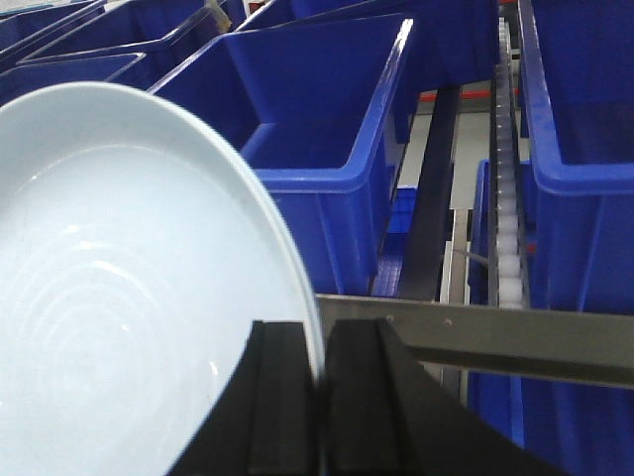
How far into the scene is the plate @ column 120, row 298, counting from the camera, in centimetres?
About 16.1cm.
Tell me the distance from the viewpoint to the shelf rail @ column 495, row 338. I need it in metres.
I'd estimate 0.465m.
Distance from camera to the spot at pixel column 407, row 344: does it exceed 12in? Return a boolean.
True
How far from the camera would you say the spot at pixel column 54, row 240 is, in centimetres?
Maybe 17.0cm.
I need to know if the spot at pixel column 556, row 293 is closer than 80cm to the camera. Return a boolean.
True
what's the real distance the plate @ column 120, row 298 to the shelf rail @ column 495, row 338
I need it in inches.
About 15.5in.
